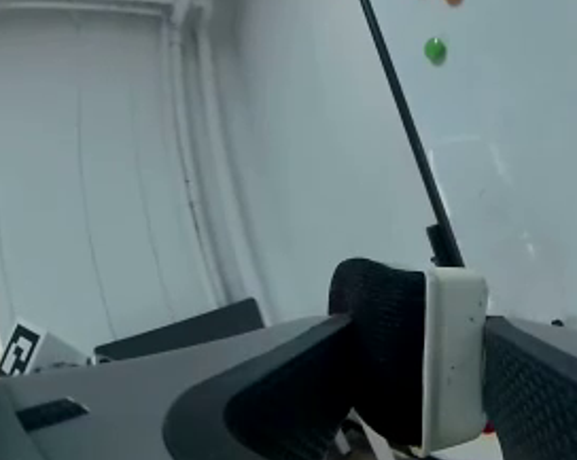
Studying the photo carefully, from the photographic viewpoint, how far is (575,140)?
0.220m

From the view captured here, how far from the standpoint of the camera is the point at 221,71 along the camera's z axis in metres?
2.067

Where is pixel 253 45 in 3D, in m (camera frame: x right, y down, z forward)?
(-0.284, -1.104, 1.871)

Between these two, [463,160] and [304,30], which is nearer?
[463,160]

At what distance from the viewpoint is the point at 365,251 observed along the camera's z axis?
126.6 cm

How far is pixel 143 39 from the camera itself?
6.195 feet

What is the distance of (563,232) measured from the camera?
0.861 ft

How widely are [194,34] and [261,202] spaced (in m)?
1.222

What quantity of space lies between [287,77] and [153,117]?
0.836 meters

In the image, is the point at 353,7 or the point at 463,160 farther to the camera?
the point at 353,7

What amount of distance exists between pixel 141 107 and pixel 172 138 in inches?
10.57

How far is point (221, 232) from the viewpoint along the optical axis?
74.69 inches

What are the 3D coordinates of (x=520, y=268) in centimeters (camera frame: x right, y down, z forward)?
(27.3, 6.0, 32.6)

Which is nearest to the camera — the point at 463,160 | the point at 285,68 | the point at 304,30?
the point at 463,160

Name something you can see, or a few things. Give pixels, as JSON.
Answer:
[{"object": "eraser", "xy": [448, 355]}]

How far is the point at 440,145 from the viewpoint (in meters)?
0.392

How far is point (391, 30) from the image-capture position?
417mm

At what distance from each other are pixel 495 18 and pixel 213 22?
234.5 centimetres
